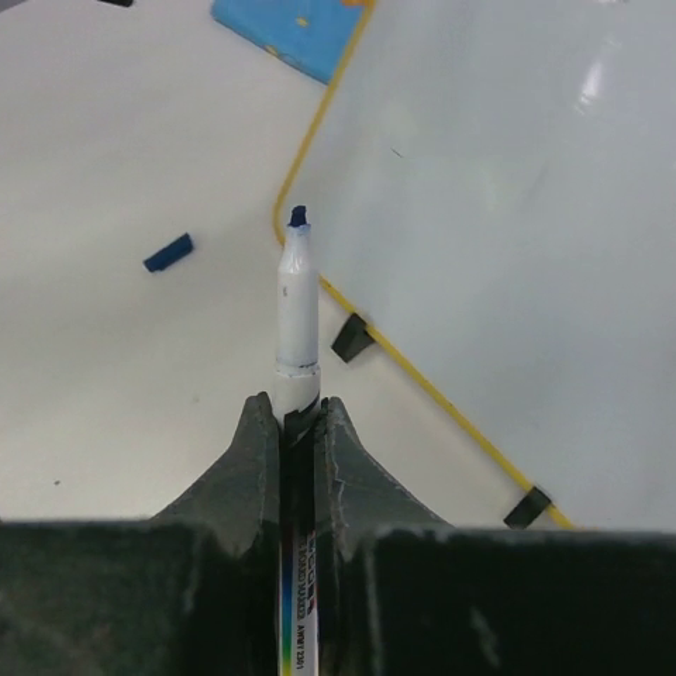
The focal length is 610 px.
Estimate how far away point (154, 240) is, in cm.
48.4
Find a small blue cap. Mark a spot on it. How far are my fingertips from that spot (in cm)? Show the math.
Where the fingertips would meet: at (301, 408), depth ~ 15.0 cm
Small blue cap: at (168, 254), depth ~ 46.9 cm
Ahead = object depth - fingertip depth = 46.9 - 15.0 = 31.9 cm
Right of the fingertips ~ -10.6 cm
Down from the fingertips ~ -8.3 cm
Straight-line distance = sqrt(ahead**2 + right**2 + down**2) = sqrt(31.9**2 + (-10.6)**2 + (-8.3)**2) = 34.6 cm
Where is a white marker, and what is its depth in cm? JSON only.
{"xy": [297, 303], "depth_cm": 11.3}
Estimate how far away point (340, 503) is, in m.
0.083
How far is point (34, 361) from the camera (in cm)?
43.5
